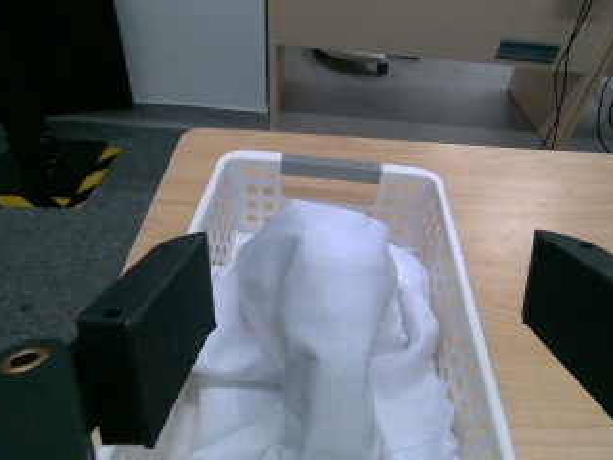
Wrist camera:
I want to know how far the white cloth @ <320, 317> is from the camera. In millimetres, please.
I'd estimate 176 millimetres.

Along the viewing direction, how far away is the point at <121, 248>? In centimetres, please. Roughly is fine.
Maybe 120 centimetres.

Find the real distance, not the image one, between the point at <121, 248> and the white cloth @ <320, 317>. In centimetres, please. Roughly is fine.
Around 115 centimetres.

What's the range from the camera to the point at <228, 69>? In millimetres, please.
1492 millimetres, roughly.

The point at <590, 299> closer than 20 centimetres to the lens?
yes

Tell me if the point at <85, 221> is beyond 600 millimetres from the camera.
yes

